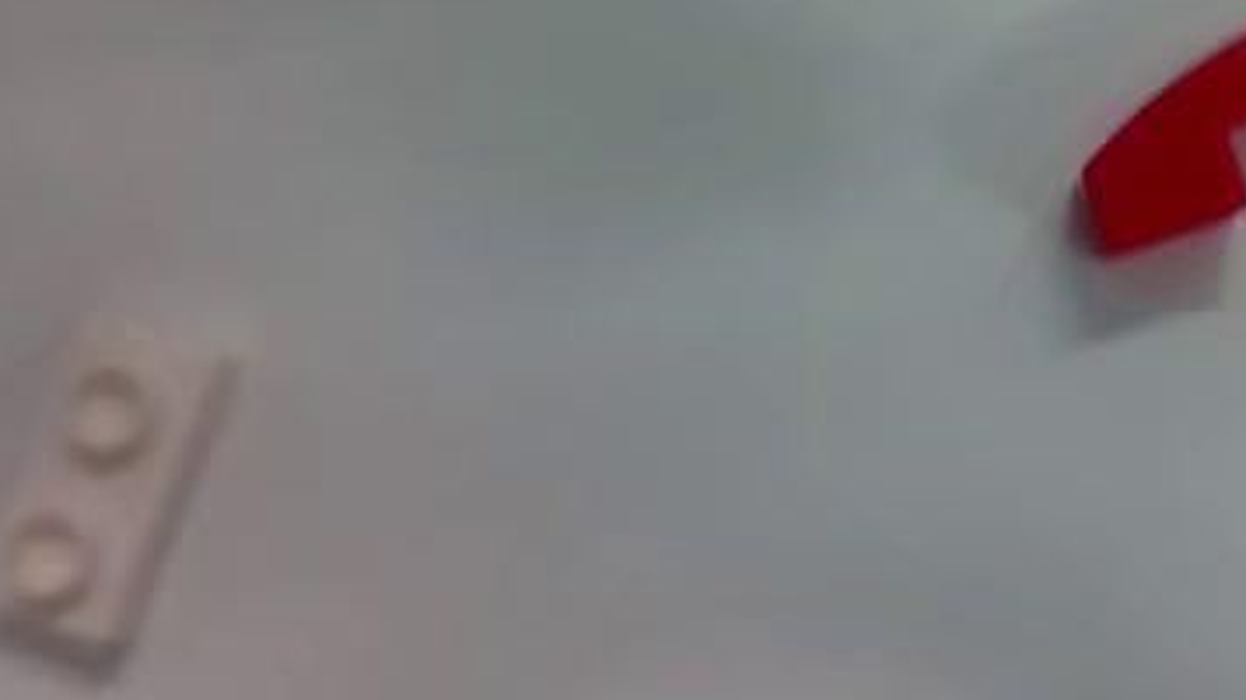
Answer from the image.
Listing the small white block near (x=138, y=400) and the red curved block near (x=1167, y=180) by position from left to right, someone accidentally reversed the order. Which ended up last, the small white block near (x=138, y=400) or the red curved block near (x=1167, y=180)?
the small white block
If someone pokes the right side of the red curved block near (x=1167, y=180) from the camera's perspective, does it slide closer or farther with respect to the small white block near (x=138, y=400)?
closer
